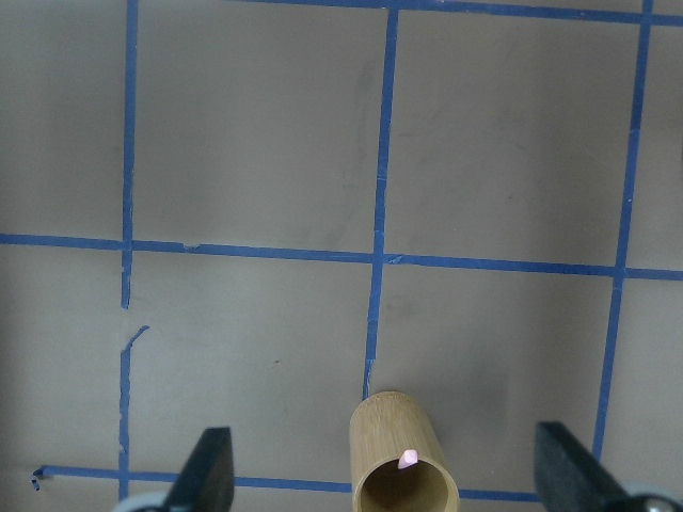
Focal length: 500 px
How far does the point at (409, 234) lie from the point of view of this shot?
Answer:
48.2 cm
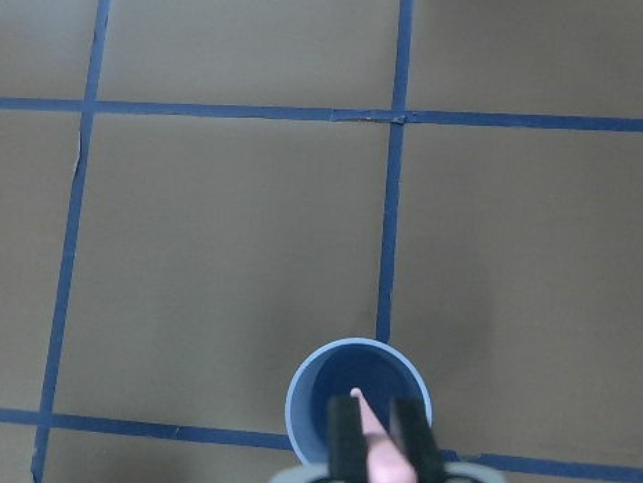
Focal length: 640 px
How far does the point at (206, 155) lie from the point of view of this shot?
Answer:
48.9 cm
